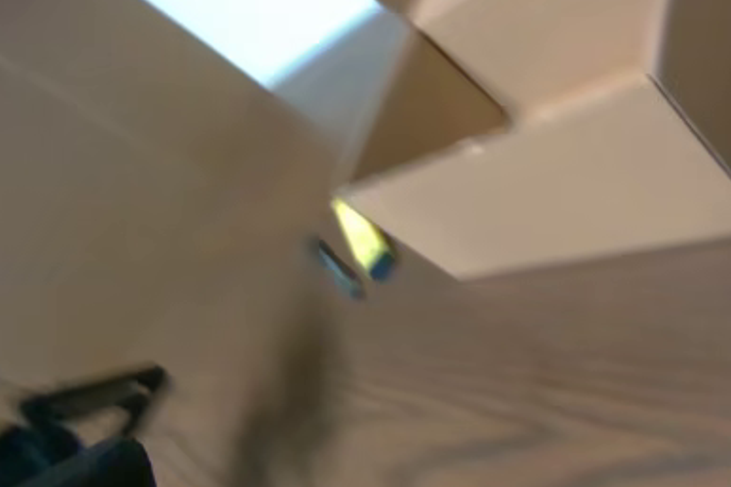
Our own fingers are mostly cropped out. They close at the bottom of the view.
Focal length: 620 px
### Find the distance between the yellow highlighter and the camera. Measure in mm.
~463 mm.

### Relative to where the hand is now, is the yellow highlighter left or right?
Left.

